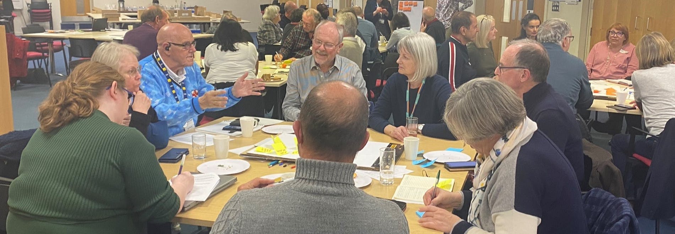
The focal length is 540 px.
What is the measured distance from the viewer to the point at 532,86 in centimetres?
280

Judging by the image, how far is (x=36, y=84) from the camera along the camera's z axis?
365 inches

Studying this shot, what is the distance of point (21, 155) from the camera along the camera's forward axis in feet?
7.22

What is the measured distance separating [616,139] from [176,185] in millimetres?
3770

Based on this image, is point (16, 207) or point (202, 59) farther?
point (202, 59)

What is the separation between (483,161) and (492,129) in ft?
0.76

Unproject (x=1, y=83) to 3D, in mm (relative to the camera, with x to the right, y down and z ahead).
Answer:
(-2637, -259, 4262)

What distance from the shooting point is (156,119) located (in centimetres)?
300

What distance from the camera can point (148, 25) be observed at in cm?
632

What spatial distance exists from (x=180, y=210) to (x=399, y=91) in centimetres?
201

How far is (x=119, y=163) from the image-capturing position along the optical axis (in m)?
1.79

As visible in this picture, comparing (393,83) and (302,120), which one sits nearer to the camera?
(302,120)

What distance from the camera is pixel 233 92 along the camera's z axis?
3.38 metres

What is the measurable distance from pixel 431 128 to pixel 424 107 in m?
0.39

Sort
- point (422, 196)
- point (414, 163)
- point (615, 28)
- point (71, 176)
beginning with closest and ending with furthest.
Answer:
1. point (71, 176)
2. point (422, 196)
3. point (414, 163)
4. point (615, 28)

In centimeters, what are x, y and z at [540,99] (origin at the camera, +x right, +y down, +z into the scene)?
(102, -9, 273)

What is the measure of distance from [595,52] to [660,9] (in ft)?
10.6

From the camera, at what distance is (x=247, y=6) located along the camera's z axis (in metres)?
19.5

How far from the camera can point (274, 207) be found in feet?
3.90

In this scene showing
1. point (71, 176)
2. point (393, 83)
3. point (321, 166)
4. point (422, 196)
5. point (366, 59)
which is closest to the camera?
point (321, 166)

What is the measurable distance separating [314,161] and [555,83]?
12.6 ft

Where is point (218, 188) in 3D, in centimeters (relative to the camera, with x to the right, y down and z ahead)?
(-48, 29, 218)

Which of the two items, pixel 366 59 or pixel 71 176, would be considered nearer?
pixel 71 176
